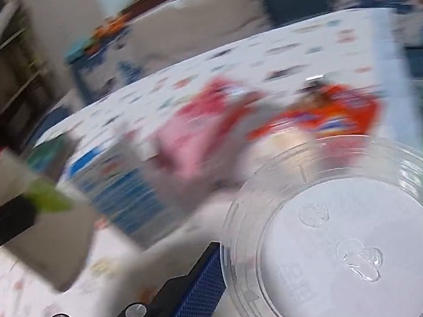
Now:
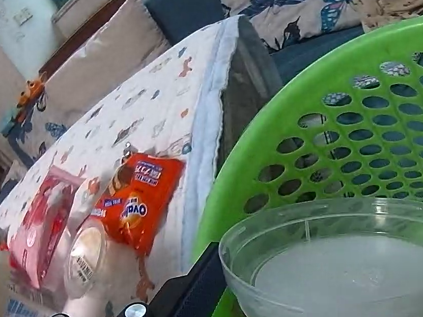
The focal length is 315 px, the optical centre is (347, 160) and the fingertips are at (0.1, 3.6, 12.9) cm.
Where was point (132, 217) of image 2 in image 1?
[339, 130]
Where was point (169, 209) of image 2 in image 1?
[374, 133]
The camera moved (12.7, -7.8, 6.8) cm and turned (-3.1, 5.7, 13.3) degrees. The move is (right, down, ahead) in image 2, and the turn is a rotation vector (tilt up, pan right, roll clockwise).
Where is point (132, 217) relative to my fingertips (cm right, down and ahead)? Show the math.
Same point in image 1: (339, 130)
Lens distortion: too large to triangulate
Depth by eye ≈ 20.1 cm
Right of the camera ≈ -16.8 cm
Down from the camera ≈ 4.5 cm
From the fingertips = (right, down, depth) - fingertips = (-16.8, 4.5, 20.1) - (0.1, 3.6, 12.9) = (-16.9, 0.9, 7.2) cm
If I closed now, would that point be between the fingertips? no
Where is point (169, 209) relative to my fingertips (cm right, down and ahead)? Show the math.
Same point in image 1: (374, 133)
Lens distortion: too large to triangulate
Depth by eye ≈ 21.6 cm
Right of the camera ≈ -13.9 cm
Down from the camera ≈ 3.9 cm
From the fingertips = (right, down, depth) - fingertips = (-13.9, 3.9, 21.6) - (0.1, 3.6, 12.9) = (-14.0, 0.3, 8.7) cm
If I closed now, would that point be between the fingertips? no
